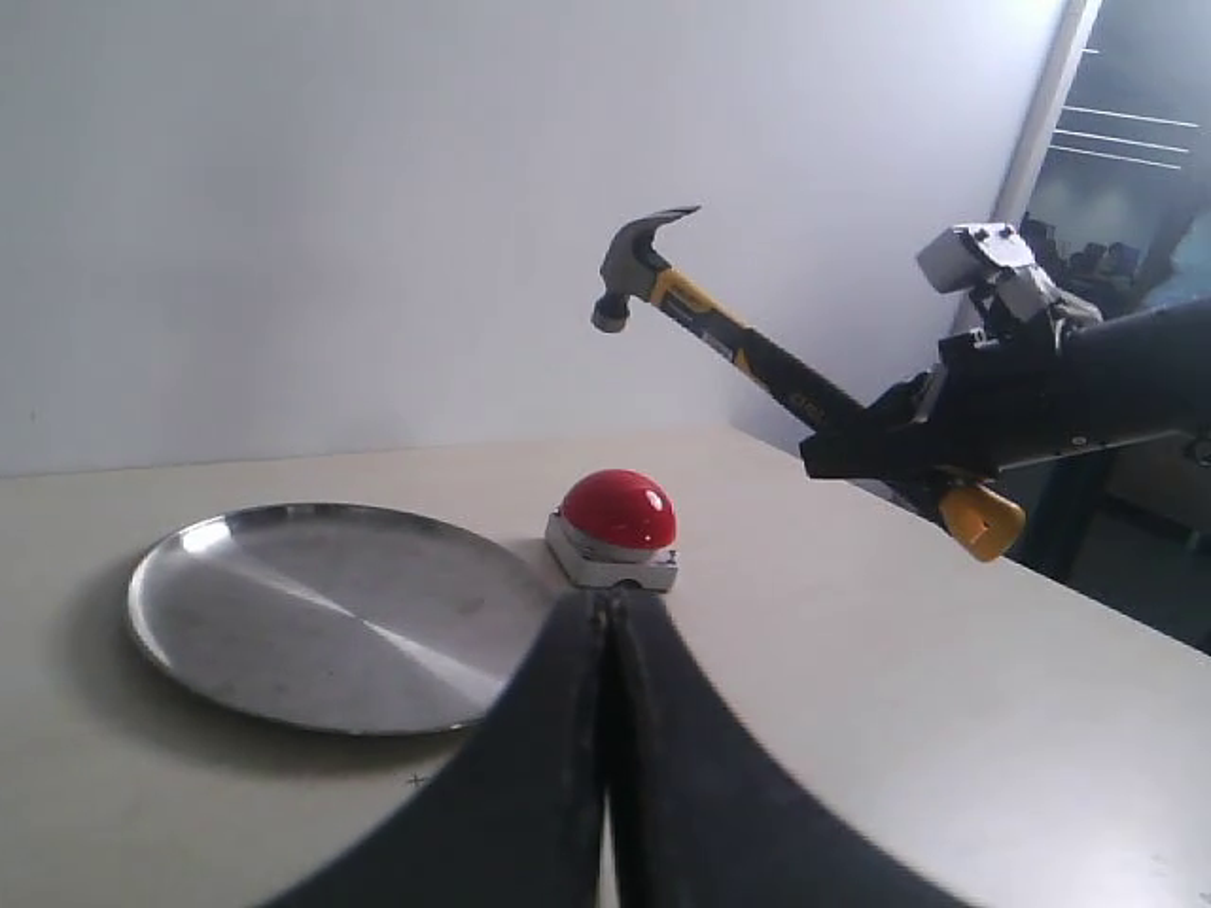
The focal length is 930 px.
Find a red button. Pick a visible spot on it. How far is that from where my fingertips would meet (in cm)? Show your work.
Where the fingertips would meet: pixel (615, 659), depth ≈ 12.0 cm
Red button: pixel (615, 506), depth ≈ 69.1 cm
Ahead = object depth - fingertip depth = 69.1 - 12.0 = 57.1 cm
Right of the fingertips ≈ 0.9 cm
Down from the fingertips ≈ 3.8 cm
Distance = √(ahead² + right² + down²) = √(57.1² + 0.9² + 3.8²) = 57.2 cm
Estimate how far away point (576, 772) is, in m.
0.076
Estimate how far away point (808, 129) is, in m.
1.082
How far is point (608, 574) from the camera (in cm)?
68.3
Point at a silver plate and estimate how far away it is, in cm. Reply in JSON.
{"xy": [354, 619], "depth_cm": 57.1}
